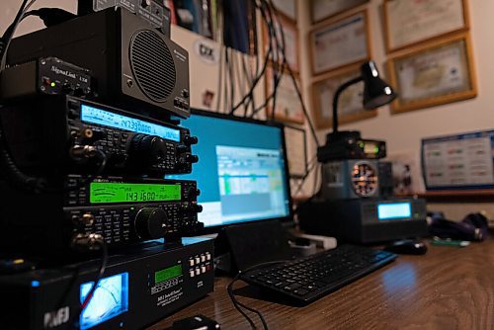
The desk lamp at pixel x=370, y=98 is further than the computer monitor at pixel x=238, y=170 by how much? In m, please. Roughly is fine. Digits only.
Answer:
0.3
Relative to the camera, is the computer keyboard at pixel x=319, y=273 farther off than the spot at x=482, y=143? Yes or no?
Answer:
No.
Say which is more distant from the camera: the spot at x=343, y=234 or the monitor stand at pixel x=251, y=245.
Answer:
spot at x=343, y=234
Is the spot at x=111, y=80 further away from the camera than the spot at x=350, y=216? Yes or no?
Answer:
No.
